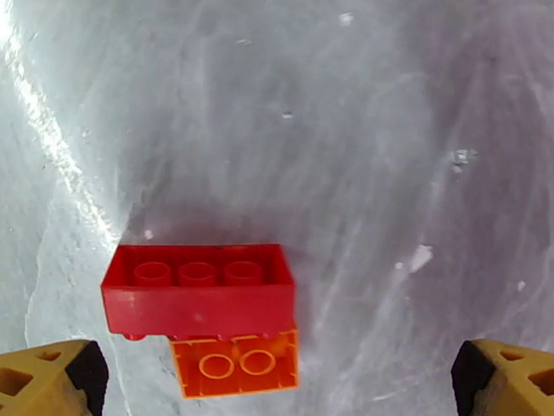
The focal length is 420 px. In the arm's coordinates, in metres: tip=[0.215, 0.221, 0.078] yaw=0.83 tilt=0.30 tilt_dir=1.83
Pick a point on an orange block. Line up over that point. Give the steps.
Orange block: at (250, 362)
Going straight down, the gripper lands at: (263, 291)
Offset right in the picture ≈ -0.005 m
Offset up in the picture ≈ -0.039 m
Picture right, in the arm's axes = (cos(yaw), sin(yaw)) = (cos(0.83), sin(0.83)) = (0.675, 0.738)
Picture up, in the arm's axes = (-sin(yaw), cos(yaw)) = (-0.738, 0.675)
Move = offset right * picture right + offset up * picture up = -0.005 * (0.675, 0.738) + (-0.039) * (-0.738, 0.675) = (0.025, -0.030) m
New position = tip + move = (0.215, 0.221) + (0.025, -0.030) = (0.240, 0.191) m
Length of the move = sqrt(0.025^2 + (-0.030)^2) = 0.039 m
Lined up before moving (within 0.02 m)? 0.039 >= 0.02, so no
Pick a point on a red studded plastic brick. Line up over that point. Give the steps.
Red studded plastic brick: at (173, 291)
Going straight down, the gripper lands at: (263, 291)
Offset right in the picture ≈ -0.028 m
Offset up in the picture ≈ 0.003 m
Picture right, in the arm's axes = (cos(yaw), sin(yaw)) = (cos(0.83), sin(0.83)) = (0.675, 0.738)
Picture up, in the arm's axes = (-sin(yaw), cos(yaw)) = (-0.738, 0.675)
Move = offset right * picture right + offset up * picture up = -0.028 * (0.675, 0.738) + 0.003 * (-0.738, 0.675) = (-0.021, -0.019) m
New position = tip + move = (0.215, 0.221) + (-0.021, -0.019) = (0.194, 0.202) m
Length of the move = sqrt((-0.021)^2 + (-0.019)^2) = 0.028 m
Lined up before moving (within 0.02 m)? 0.028 >= 0.02, so no
